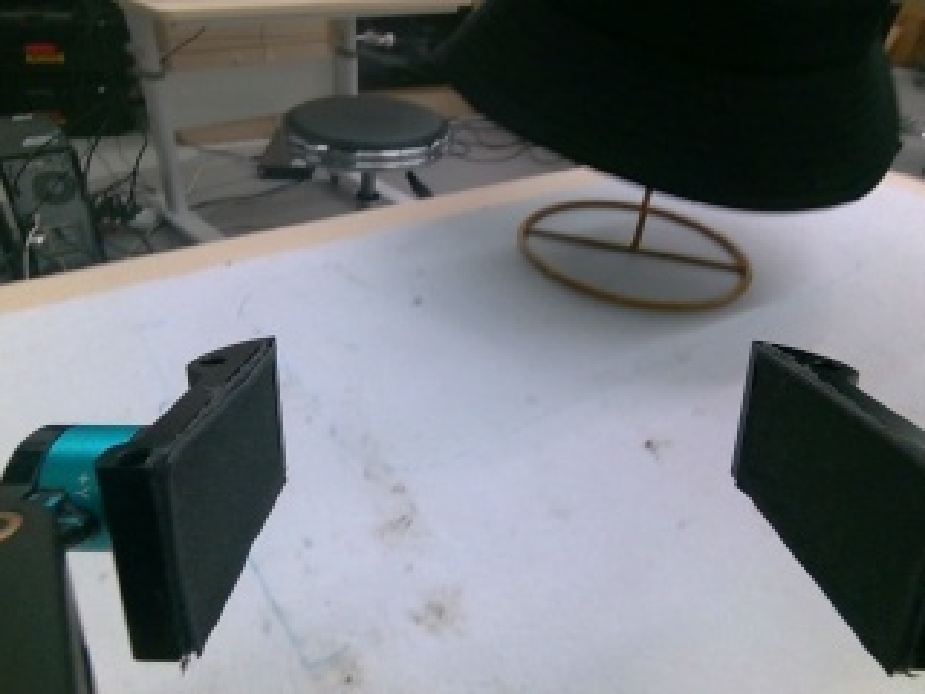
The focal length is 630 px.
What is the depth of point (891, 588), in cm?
6.8
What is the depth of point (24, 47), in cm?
211.7
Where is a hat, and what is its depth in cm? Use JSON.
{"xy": [686, 88], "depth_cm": 29.2}
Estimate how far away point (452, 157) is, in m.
2.412
